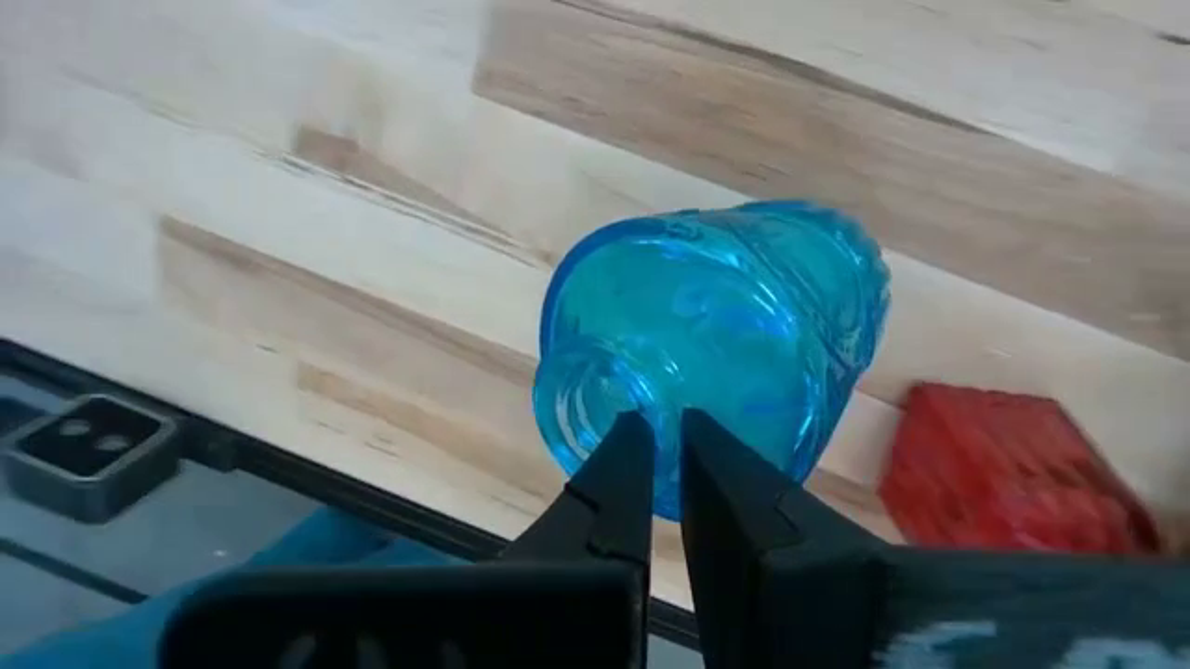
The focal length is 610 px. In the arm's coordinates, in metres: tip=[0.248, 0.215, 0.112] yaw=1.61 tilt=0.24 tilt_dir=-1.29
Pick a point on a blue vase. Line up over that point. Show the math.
Blue vase: pixel (707, 344)
Spot straight below the gripper: (712, 255)
Gap right in the image ≈ 0.006 m
Gap up in the image ≈ 0.014 m, after correcting for the viewing angle (in raw pixels, the point is below the landing spot)
Image right, in the arm's axes = (cos(yaw), sin(yaw)) = (cos(1.61), sin(1.61)) = (-0.039, 0.999)
Image up, in the arm's axes = (-sin(yaw), cos(yaw)) = (-0.999, -0.039)
Move = gap right · image right + gap up · image up = 0.006 · (-0.039, 0.999) + 0.014 · (-0.999, -0.039) = (-0.014, 0.005) m
New position = tip + move = (0.248, 0.215) + (-0.014, 0.005) = (0.234, 0.220) m
Length of the move = √((-0.014)² + 0.005²) = 0.015 m
Lined up to begin with (within 0.02 m)? 0.015 < 0.02, so yes
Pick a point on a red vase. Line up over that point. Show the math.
Red vase: pixel (1006, 472)
Spot straight below the gripper: (712, 255)
Gap right in the image ≈ 0.094 m
Gap up in the image ≈ -0.049 m
Image right, in the arm's axes = (cos(yaw), sin(yaw)) = (cos(1.61), sin(1.61)) = (-0.039, 0.999)
Image up, in the arm's axes = (-sin(yaw), cos(yaw)) = (-0.999, -0.039)
Move = gap right · image right + gap up · image up = 0.094 · (-0.039, 0.999) + (-0.049) · (-0.999, -0.039) = (0.045, 0.096) m
New position = tip + move = (0.248, 0.215) + (0.045, 0.096) = (0.293, 0.311) m
Length of the move = √(0.045² + 0.096²) = 0.106 m
Lined up to begin with (within 0.02 m)? 0.106 ≥ 0.02, so no
